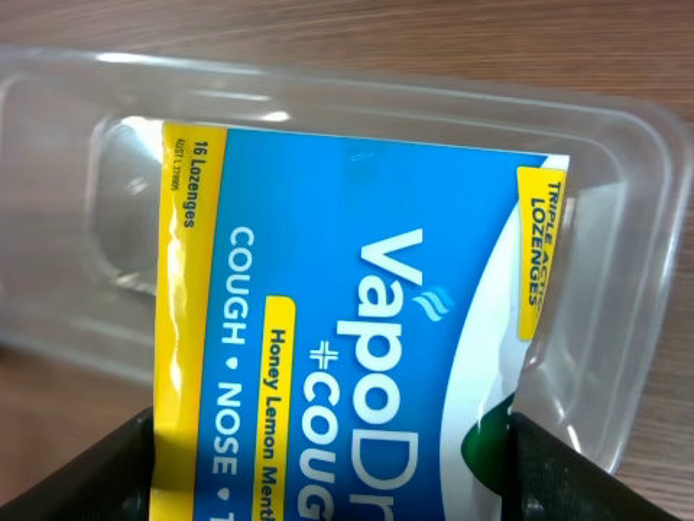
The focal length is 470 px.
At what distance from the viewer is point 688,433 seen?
0.775 feet

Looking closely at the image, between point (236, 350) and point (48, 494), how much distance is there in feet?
0.11

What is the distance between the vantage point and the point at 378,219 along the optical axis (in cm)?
8.6

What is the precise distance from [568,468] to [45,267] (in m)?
0.36

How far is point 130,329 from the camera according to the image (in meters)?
0.31

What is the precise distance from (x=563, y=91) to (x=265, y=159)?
0.679ft

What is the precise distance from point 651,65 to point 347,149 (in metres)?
0.22

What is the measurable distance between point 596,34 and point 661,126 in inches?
2.20

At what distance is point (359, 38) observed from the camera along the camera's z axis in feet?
0.86

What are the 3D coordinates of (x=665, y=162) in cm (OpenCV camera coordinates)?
(15.6, -4.8, 22.9)

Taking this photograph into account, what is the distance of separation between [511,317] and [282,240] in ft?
0.14

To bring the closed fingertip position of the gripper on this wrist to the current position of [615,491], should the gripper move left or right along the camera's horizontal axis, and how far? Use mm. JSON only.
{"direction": "right", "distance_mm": 37}

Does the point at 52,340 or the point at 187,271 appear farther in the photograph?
the point at 52,340

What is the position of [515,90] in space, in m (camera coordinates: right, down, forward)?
(0.088, -0.088, 0.243)

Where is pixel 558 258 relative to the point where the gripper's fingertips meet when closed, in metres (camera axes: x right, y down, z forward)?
(0.112, -0.036, 0.150)

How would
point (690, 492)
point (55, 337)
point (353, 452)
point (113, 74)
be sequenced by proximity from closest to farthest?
point (353, 452), point (690, 492), point (113, 74), point (55, 337)

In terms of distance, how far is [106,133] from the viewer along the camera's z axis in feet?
1.01

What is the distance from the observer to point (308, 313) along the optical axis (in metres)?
0.08

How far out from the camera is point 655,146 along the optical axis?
0.753 feet

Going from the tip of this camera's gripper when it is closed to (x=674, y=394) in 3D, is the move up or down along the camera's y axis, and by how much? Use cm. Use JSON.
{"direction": "down", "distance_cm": 3.3}

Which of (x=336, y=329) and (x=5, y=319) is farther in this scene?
(x=5, y=319)

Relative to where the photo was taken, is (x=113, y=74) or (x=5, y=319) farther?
(x=5, y=319)

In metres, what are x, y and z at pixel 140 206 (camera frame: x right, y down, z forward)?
(-0.135, -0.035, 0.305)

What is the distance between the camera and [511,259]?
0.283 feet

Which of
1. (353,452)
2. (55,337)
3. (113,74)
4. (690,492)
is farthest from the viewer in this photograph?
(55,337)

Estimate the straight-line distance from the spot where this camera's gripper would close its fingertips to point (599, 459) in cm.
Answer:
21.6

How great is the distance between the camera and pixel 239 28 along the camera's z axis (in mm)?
278
